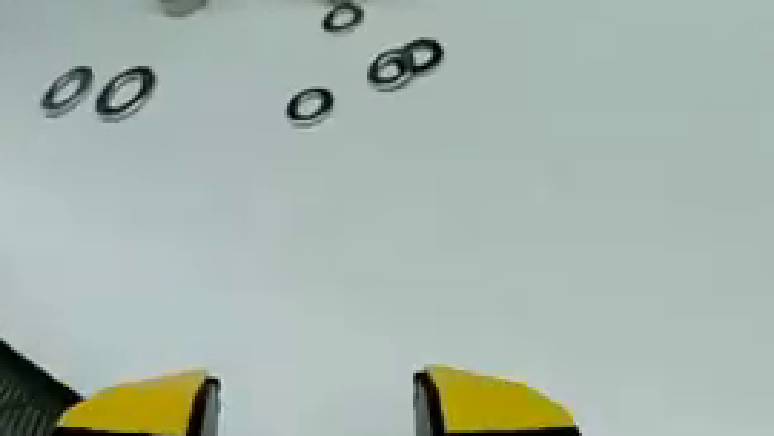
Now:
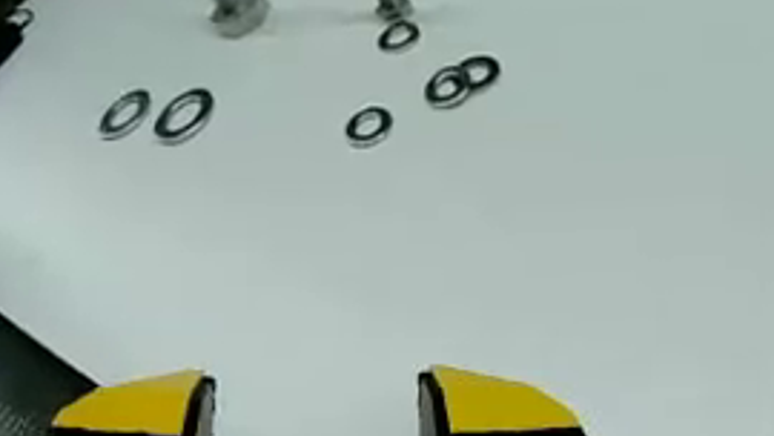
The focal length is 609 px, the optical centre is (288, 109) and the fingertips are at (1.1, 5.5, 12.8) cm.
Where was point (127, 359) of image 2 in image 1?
[68, 342]
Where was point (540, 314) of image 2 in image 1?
[490, 304]
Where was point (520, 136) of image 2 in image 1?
[467, 122]
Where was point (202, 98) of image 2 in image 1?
[143, 76]
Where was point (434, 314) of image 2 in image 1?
[384, 304]
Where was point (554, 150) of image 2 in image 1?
[501, 137]
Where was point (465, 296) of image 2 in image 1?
[412, 284]
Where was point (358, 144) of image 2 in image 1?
[298, 124]
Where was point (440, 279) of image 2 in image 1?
[384, 266]
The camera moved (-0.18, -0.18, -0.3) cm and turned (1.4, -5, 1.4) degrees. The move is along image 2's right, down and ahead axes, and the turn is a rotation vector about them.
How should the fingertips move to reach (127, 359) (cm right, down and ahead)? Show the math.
Match in image 1: (68, 342)
Lens distortion: too large to triangulate
Depth by eye: about 21.0 cm
Right of the camera: about -6.1 cm
Down from the camera: about 9.4 cm
Offset = (right, down, depth) - fingertips = (-6.1, 9.4, 21.0) - (1.1, 5.5, 12.8) = (-7.2, 3.9, 8.2) cm
Between the fingers? no
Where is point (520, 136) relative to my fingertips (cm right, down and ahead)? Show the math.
Match in image 1: (467, 122)
Lens distortion: small
Corrected for the turn = (467, 122) rotated by (-1.4, 5, -1.4) degrees = (527, 132)
Parallax in x = 527 - 520 = 7 px, too small to triangulate
Depth by eye: about 19.8 cm
Right of the camera: about 7.9 cm
Down from the camera: about 0.9 cm
Offset = (right, down, depth) - fingertips = (7.9, 0.9, 19.8) - (1.1, 5.5, 12.8) = (6.8, -4.6, 7.0) cm
Between the fingers? no
